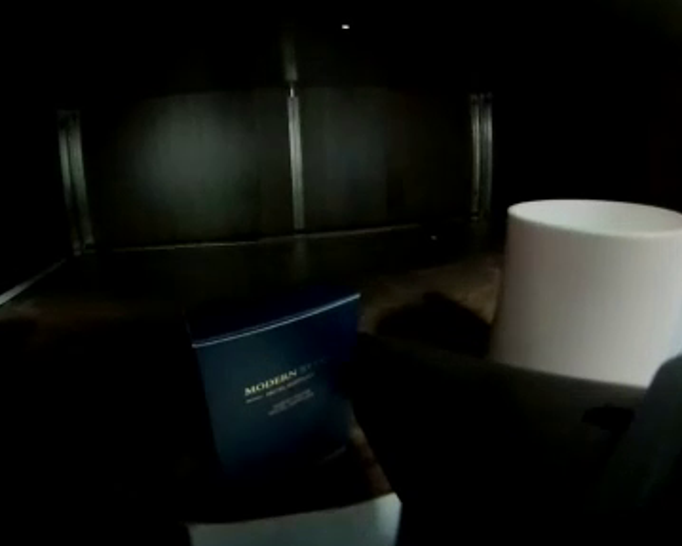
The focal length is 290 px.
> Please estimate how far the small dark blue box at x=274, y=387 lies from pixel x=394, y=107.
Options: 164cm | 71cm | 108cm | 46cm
46cm
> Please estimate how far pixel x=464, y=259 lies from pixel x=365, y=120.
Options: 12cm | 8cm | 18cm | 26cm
26cm
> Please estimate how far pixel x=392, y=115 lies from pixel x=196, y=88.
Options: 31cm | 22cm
31cm
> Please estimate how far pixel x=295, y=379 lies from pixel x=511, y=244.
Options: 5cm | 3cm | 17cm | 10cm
10cm
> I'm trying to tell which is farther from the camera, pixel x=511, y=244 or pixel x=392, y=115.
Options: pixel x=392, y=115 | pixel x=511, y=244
pixel x=392, y=115
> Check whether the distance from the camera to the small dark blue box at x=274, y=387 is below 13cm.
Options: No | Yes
Yes
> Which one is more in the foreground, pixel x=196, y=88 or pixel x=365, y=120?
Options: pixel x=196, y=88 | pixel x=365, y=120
pixel x=196, y=88
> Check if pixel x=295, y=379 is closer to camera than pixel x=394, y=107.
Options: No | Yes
Yes
